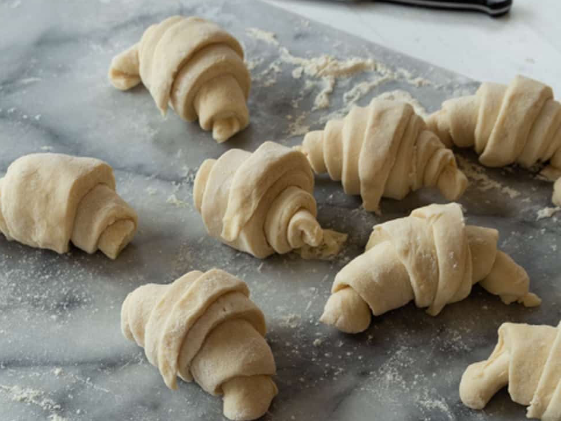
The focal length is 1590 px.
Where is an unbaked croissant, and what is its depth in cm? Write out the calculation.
Position in the image: (423, 267)
Edges: (331, 291), (504, 253)
Apparent size = sqrt((504 - 331)^2 + (291 - 253)^2) = 177 px
Actual size ≈ 10.1 cm
Depth = focal length * actual size / apparent size = 1590 * 10.1 / 177 = 90.7 cm
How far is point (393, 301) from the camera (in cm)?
90.2
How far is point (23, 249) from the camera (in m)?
0.963
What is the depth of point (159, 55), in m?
0.995
